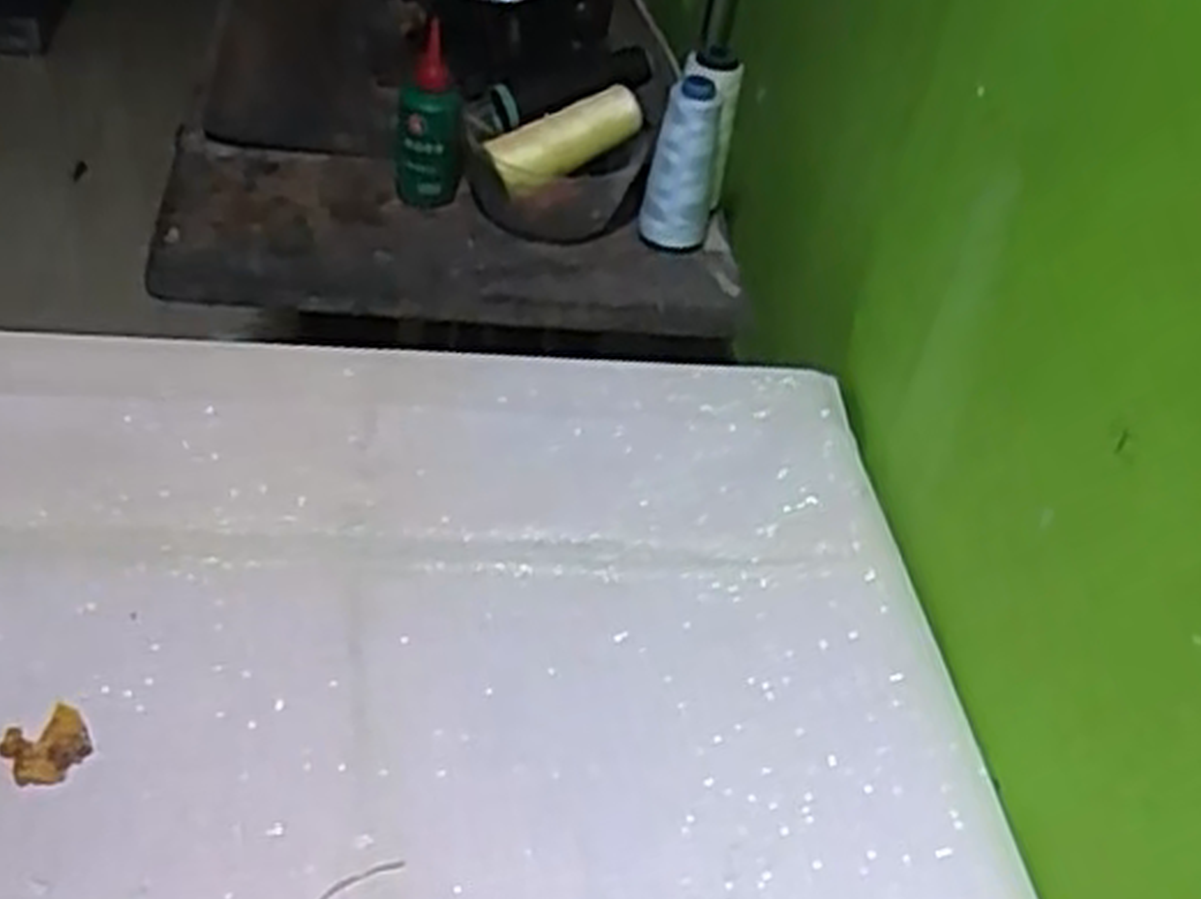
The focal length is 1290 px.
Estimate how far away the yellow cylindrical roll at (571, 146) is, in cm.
87.8
